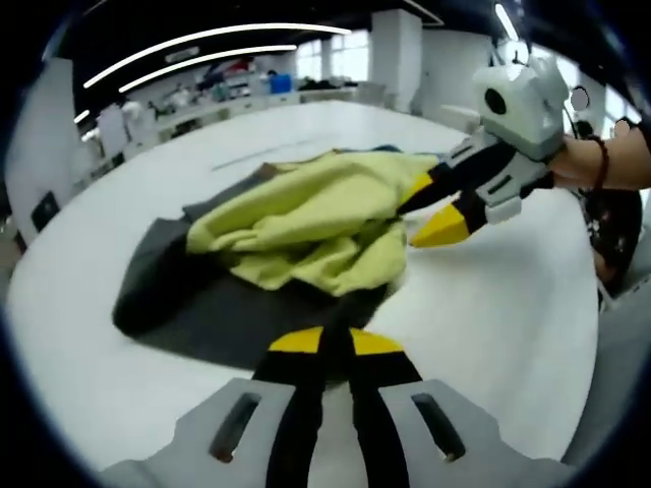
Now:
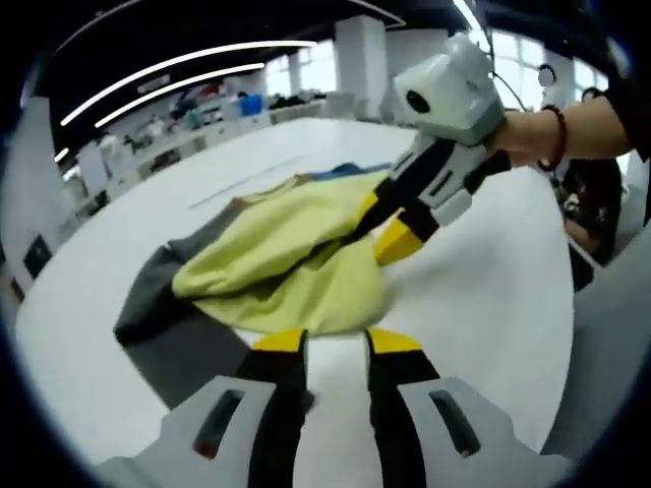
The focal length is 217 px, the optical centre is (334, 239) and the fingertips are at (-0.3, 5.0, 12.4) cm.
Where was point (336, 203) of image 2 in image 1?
[381, 179]
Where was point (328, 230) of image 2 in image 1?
[372, 203]
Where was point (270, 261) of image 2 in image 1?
[306, 226]
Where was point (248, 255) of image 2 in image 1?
[281, 217]
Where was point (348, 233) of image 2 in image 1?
[393, 208]
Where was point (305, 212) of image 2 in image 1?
[348, 183]
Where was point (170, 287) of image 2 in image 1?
[185, 241]
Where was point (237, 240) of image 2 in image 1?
[269, 202]
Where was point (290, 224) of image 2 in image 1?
[330, 193]
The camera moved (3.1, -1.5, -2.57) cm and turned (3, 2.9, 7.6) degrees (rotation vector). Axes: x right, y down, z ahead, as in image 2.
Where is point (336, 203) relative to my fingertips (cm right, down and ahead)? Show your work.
In image 1: (381, 179)
Lens distortion: too large to triangulate
Estimated depth: about 22.6 cm
Right of the camera = (x - centre x) * depth / focal length = (336 - 334) * 22.6 / 217 = 0.2 cm
Down from the camera = (y - centre y) * depth / focal length = (203 - 239) * 22.6 / 217 = -3.7 cm
From the fingertips = (right, down, depth) - fingertips = (0.2, -3.7, 22.6) - (-0.3, 5.0, 12.4) = (0.5, -8.7, 10.2) cm
If I closed now, would that point be between the fingertips? no
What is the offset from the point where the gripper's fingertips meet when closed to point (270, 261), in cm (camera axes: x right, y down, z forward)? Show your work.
In image 1: (306, 226)
Lens distortion: too large to triangulate
Estimated depth: about 17.5 cm
Right of the camera: about -5.4 cm
Down from the camera: about 1.9 cm
From the fingertips = (right, down, depth) - fingertips = (-5.4, 1.9, 17.5) - (-0.3, 5.0, 12.4) = (-5.1, -3.1, 5.1) cm
If I closed now, would that point be between the fingertips? no
